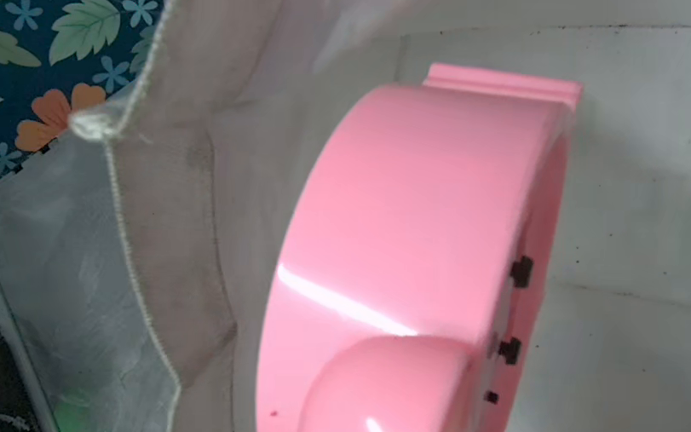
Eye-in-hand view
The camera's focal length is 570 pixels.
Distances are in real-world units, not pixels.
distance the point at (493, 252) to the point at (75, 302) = 42.6 centimetres
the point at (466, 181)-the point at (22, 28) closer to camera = The point at (466, 181)
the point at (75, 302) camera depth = 44.3 centimetres
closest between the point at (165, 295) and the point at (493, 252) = The point at (493, 252)
